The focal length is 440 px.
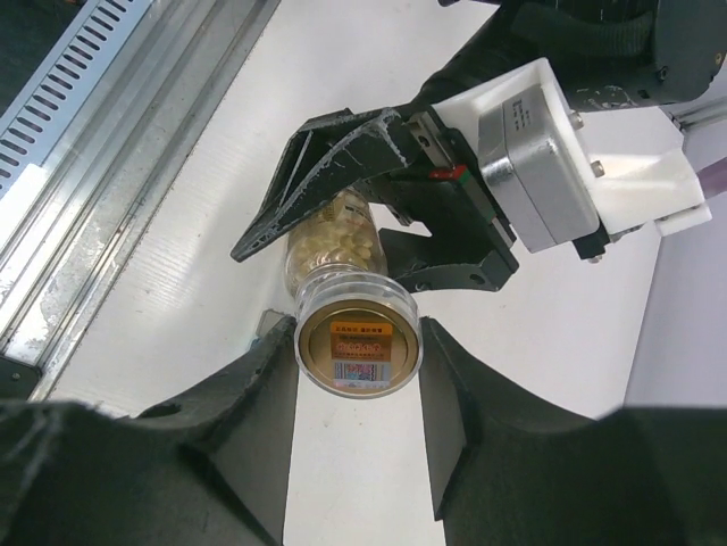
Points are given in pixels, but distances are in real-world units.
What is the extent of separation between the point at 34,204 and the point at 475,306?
45.7 centimetres

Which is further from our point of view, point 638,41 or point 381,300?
point 638,41

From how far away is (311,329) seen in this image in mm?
133

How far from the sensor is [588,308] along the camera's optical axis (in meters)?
0.654

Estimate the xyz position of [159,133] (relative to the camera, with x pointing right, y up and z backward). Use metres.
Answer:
(-0.183, 0.127, -0.391)

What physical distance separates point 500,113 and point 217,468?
0.137 meters

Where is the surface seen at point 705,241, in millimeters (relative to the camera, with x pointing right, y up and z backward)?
(575, 58, -738)

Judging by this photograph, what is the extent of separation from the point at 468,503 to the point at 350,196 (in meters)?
0.179

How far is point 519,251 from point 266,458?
55.1cm

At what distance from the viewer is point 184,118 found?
0.401 metres

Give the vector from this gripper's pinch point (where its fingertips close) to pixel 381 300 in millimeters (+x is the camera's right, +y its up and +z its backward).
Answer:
(6, 10, 19)

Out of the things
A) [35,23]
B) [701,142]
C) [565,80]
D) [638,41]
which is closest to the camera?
[638,41]

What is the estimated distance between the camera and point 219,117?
0.414 metres

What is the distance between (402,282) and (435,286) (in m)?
0.017

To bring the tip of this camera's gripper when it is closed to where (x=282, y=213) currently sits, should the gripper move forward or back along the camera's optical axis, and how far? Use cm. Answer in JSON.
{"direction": "forward", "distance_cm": 6.3}

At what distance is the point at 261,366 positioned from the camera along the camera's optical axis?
0.100 meters

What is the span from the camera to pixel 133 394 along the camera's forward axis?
0.369 metres

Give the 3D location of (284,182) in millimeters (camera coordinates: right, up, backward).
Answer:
(-43, 50, -238)

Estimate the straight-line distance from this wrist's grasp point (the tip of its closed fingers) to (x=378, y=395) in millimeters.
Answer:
23

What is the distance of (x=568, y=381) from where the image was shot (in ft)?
2.048

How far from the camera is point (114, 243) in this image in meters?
0.370

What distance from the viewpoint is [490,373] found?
97 mm

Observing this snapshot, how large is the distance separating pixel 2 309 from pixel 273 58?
32.5 centimetres

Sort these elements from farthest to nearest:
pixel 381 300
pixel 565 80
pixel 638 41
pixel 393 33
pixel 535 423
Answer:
pixel 393 33 > pixel 565 80 > pixel 638 41 > pixel 381 300 > pixel 535 423

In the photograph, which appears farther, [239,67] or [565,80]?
[239,67]

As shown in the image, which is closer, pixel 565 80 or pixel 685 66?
pixel 685 66

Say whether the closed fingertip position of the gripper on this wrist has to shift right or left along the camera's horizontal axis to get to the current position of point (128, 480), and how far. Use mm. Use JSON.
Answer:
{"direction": "left", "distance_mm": 23}
